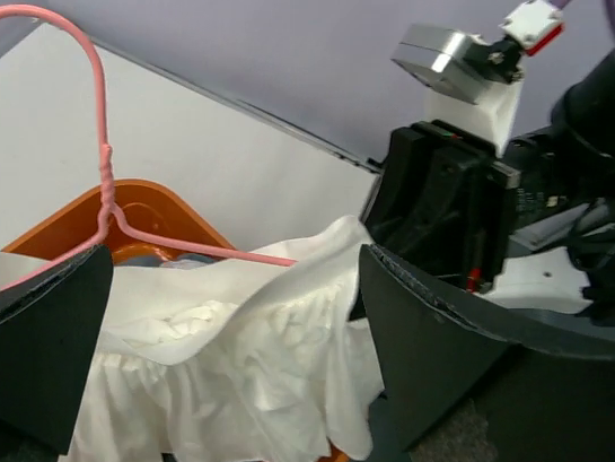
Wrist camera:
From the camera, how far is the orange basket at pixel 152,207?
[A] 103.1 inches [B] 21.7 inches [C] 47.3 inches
B
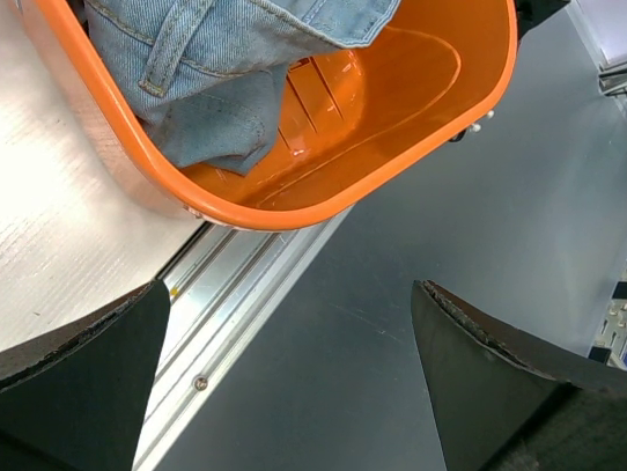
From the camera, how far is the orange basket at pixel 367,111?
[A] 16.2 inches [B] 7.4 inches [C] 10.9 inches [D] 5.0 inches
A
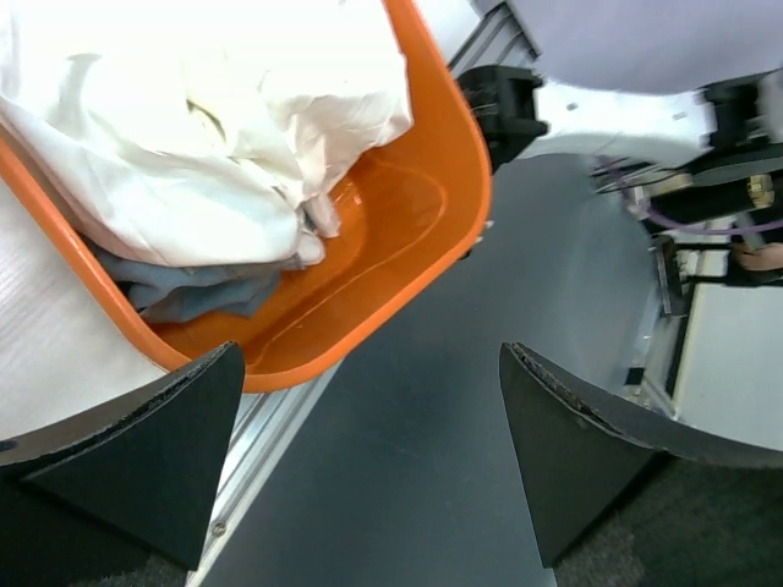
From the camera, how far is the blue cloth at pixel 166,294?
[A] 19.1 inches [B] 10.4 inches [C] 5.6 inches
B
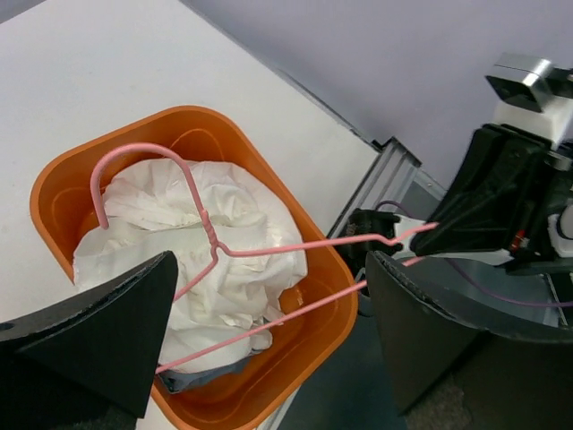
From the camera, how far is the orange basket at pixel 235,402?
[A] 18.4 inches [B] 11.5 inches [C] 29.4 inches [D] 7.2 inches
A
